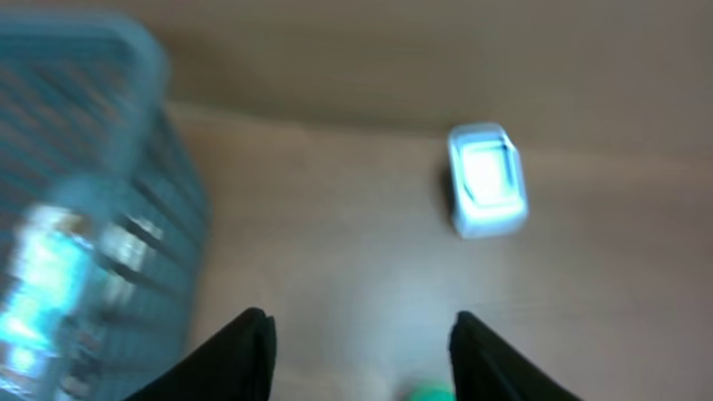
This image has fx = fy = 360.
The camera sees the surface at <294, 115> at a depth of 61.0 cm.
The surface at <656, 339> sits 48.5 cm from the camera.
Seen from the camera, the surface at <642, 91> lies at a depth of 49.2 cm.
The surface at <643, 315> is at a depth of 49.7 cm.
